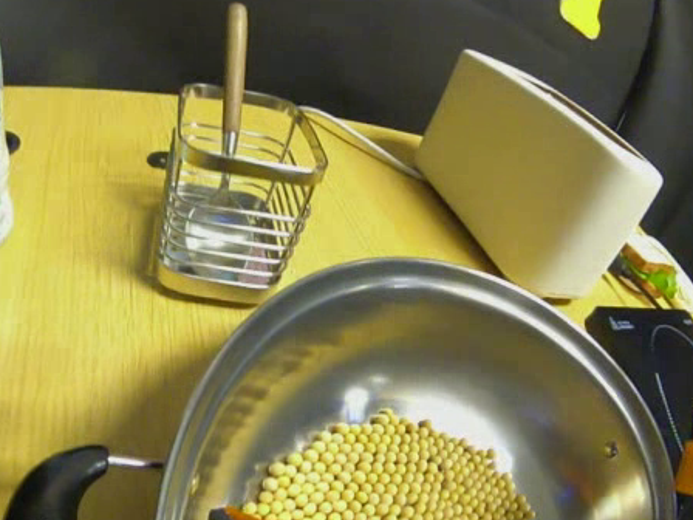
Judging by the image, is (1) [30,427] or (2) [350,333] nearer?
(1) [30,427]

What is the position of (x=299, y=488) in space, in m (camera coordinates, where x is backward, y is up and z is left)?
(-0.195, -0.109, 0.012)

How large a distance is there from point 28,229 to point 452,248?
0.346 meters

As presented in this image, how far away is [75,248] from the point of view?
26.2cm

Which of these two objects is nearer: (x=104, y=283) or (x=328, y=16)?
(x=104, y=283)

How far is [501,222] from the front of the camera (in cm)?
43.0

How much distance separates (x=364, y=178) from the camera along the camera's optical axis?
0.486 m

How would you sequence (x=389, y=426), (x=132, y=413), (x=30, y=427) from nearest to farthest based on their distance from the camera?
1. (x=30, y=427)
2. (x=132, y=413)
3. (x=389, y=426)

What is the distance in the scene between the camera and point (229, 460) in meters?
0.179

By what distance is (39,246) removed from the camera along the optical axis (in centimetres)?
25.0

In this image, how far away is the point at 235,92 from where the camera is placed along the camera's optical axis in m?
0.281

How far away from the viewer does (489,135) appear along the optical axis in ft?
1.436

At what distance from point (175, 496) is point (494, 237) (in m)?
0.380

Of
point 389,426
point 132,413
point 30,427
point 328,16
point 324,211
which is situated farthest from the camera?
point 328,16

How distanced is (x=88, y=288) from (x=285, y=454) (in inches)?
5.78

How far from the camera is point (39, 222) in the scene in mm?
267

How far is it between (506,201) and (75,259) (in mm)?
352

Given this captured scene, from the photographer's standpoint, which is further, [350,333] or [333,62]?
[333,62]

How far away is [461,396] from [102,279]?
219 millimetres

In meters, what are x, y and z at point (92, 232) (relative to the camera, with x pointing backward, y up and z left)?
(-0.278, 0.021, 0.157)

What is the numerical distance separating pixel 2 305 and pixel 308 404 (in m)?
0.166

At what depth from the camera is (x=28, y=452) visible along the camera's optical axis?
155mm

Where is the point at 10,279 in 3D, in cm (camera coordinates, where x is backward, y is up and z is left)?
(-22.0, -1.0, 17.9)
